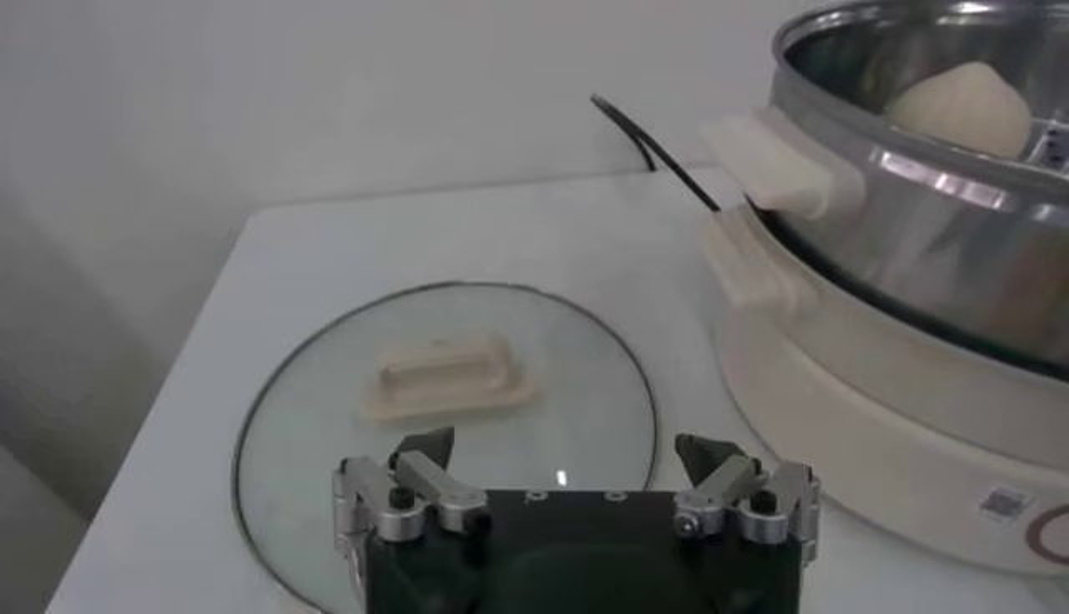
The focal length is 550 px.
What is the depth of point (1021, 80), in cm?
35.0
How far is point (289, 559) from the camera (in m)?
0.302
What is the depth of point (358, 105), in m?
0.539
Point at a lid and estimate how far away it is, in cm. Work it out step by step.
Position in the image: (565, 436)
Opposite edges: (235, 512), (623, 344)
Size in the image = sqrt((623 - 235)**2 + (512 - 344)**2) = 423 px
Physical size ~ 27.9 cm
Distance from the camera = focal length * physical size / size in the image = 550 * 27.9 / 423 = 36.3 cm
